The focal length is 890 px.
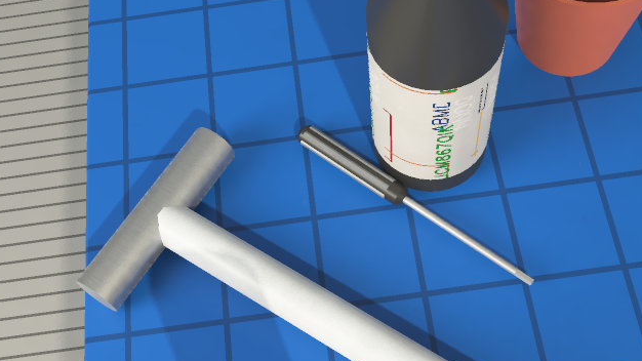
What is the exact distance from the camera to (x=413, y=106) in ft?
1.405

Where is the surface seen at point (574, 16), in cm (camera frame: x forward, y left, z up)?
(46.7, -13.3, 8.6)

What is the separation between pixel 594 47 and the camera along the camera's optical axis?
0.499 meters

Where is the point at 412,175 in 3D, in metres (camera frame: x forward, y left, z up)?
(0.493, -0.051, 0.003)

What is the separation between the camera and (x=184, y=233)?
0.478 metres

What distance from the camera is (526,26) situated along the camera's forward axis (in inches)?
20.00

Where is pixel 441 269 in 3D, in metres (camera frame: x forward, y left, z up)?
(0.484, -0.065, -0.048)

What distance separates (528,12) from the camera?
1.617 ft

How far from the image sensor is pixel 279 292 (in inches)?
18.06

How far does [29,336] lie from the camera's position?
119.9 centimetres

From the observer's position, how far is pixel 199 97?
1.795 feet

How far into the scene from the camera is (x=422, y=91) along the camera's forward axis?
16.33 inches

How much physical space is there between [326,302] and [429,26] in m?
0.152

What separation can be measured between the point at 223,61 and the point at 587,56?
0.219 m
